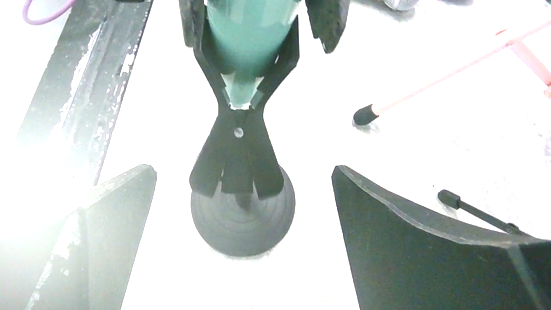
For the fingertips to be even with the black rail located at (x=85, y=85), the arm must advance 23.4 centimeters.
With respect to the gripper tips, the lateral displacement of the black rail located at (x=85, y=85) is 21.8 centimeters left.
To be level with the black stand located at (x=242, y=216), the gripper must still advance 6.3 centimeters.
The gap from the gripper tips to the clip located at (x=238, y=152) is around 1.7 centimeters.
